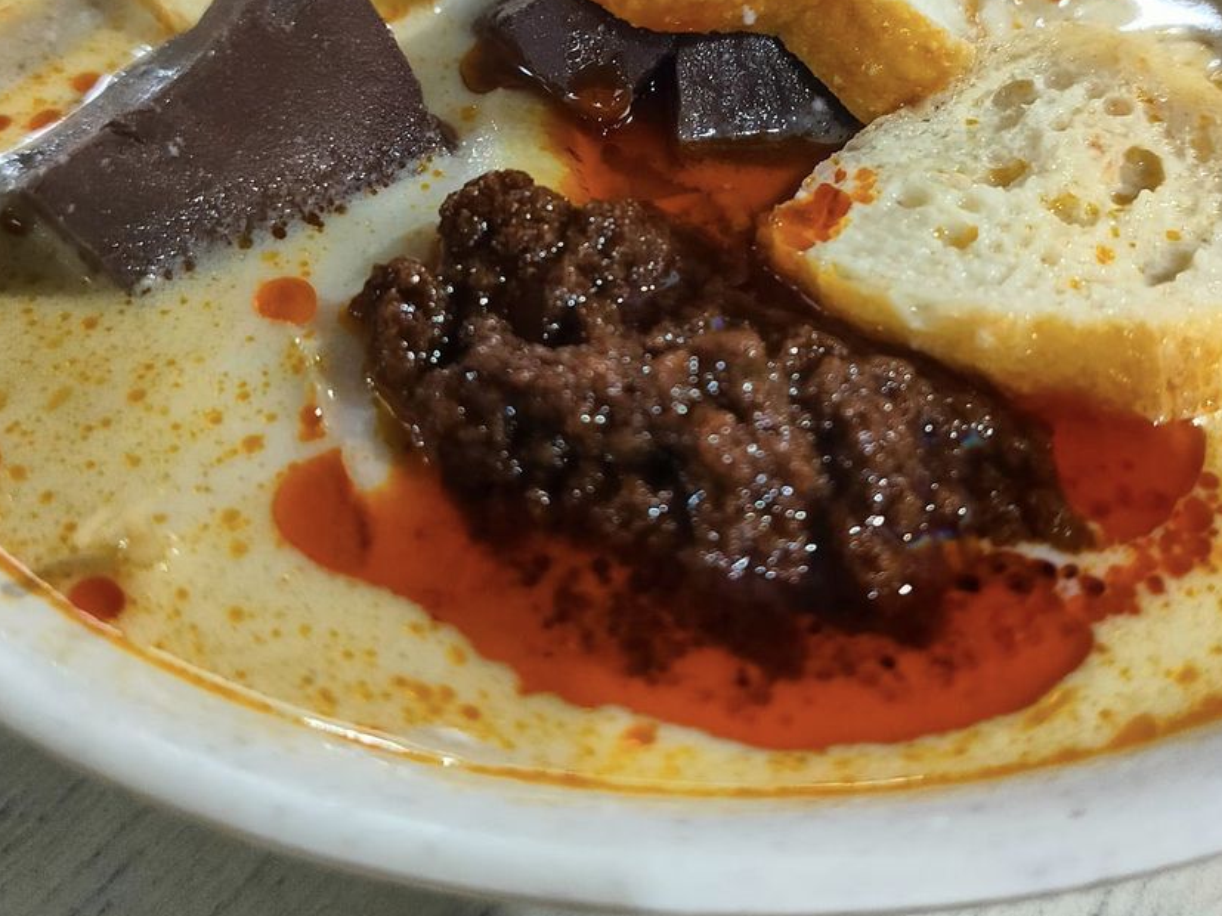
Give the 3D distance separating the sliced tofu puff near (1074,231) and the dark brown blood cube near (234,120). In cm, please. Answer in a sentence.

Going straight from the sliced tofu puff near (1074,231) to the dark brown blood cube near (234,120) covers 7.2 cm.

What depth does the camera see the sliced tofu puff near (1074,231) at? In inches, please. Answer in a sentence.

Relative to the camera, the sliced tofu puff near (1074,231) sits at a depth of 6.5 in.

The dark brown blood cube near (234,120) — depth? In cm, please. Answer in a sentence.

From the viewpoint of this photo, the dark brown blood cube near (234,120) is 16.5 cm away.

